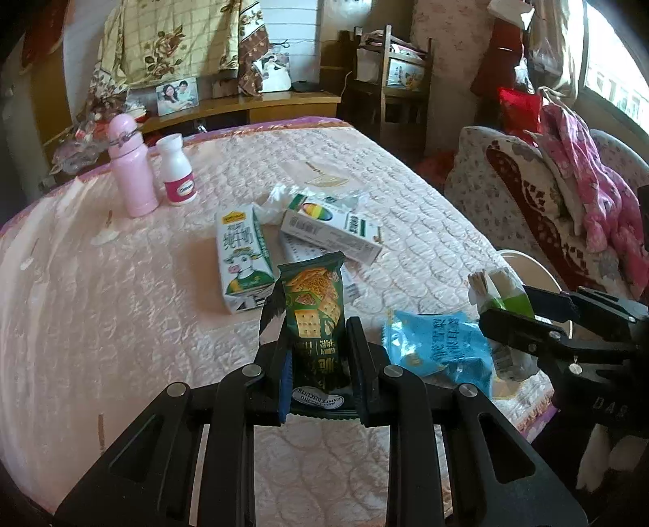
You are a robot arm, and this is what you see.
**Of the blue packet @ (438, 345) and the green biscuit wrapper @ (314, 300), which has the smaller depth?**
green biscuit wrapper

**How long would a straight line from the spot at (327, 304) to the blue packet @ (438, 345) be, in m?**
0.14

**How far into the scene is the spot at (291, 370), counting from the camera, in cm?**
9

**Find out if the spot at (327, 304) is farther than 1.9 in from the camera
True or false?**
True.

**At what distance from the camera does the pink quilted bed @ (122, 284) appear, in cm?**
23

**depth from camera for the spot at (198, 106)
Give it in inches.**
44

